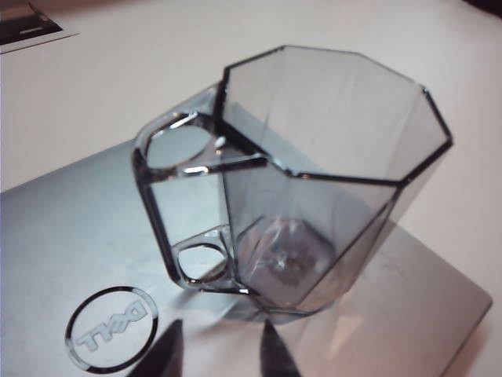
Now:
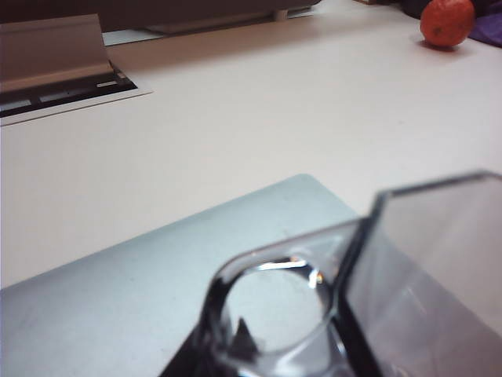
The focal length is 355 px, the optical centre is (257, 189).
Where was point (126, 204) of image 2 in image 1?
[62, 139]
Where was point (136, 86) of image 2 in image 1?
[61, 28]
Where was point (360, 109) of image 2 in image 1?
[285, 44]
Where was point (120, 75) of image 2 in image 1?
[43, 17]
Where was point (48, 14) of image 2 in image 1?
out of view
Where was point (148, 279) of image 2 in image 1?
[88, 194]
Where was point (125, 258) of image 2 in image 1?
[66, 180]
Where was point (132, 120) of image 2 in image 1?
[60, 62]
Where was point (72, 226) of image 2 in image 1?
[12, 161]
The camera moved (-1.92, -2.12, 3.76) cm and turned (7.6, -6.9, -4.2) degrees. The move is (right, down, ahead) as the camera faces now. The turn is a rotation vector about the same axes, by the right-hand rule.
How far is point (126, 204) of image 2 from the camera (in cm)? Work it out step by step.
Same point in image 1: (62, 139)
Lens distortion: small
Corrected for the turn = (62, 139) rotated by (-7.6, 6.9, 4.2) degrees = (118, 176)
Disparity in y = 176 − 204 = -28 px
Pixels from centre = 176 − 189 = -13 px
Depth = (focal length × move down − pixels from centre × move ahead) / disparity = (355 × (-2.12) − (-13) × 3.76) / (-28) = (-752.6 − (-48.88)) / (-28) = -703.72 / (-28) = 25.1 cm
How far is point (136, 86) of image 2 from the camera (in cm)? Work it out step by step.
Same point in image 1: (61, 28)
Lens distortion: small
Corrected for the turn = (61, 28) rotated by (-7.6, 6.9, 4.2) degrees = (131, 78)
Disparity in y = 78 − 86 = -8 px, too small to triangulate
Depth by eye ≈ 40.0 cm
